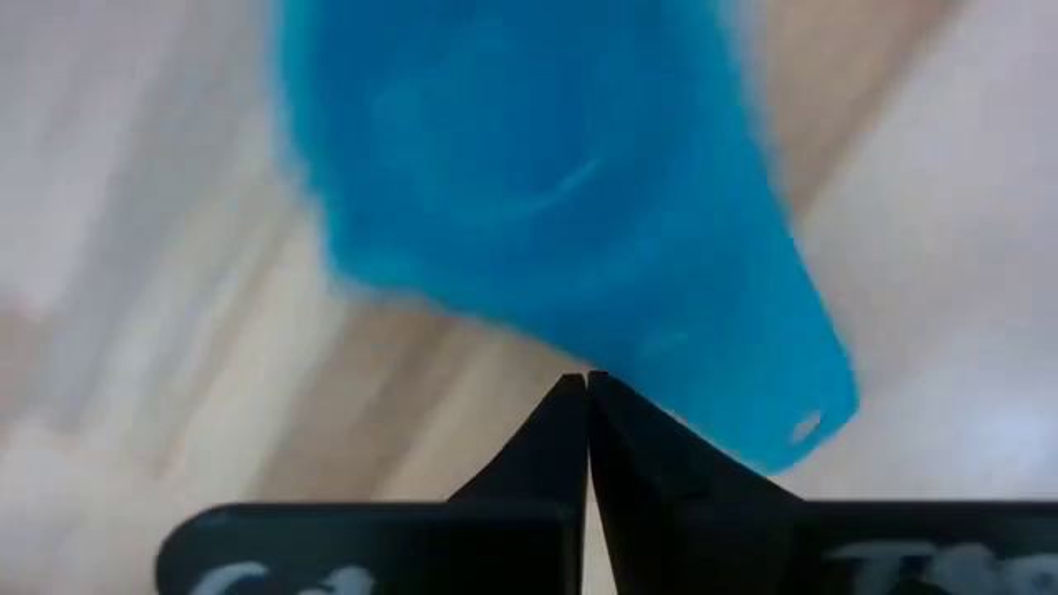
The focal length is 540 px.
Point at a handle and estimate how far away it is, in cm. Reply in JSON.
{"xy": [663, 357], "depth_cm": 12.6}
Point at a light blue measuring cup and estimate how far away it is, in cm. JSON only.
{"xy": [529, 182], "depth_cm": 11.7}
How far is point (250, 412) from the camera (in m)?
0.132
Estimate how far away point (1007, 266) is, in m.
0.117
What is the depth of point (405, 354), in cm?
12.7
